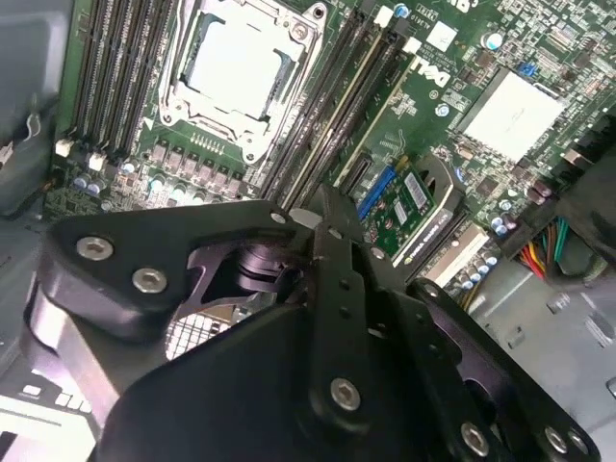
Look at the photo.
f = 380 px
<question>I need to know which of the spot at x=125, y=177 and the spot at x=594, y=336 is farther from the camera.</question>
<answer>The spot at x=125, y=177.</answer>
<question>What depth would a depth sensor at the camera report for the spot at x=123, y=50?</question>
<answer>214 millimeters.</answer>
<question>Q: distance between the spot at x=541, y=276 and the spot at x=125, y=177?</question>
<answer>287 millimeters.</answer>
<question>Would the spot at x=497, y=222 be more than 120 millimeters from the camera in this shot? (Y/N)</question>
<answer>Y.</answer>
<question>Please give distance of the spot at x=511, y=343 from the spot at x=278, y=189.</question>
<answer>195 millimeters.</answer>
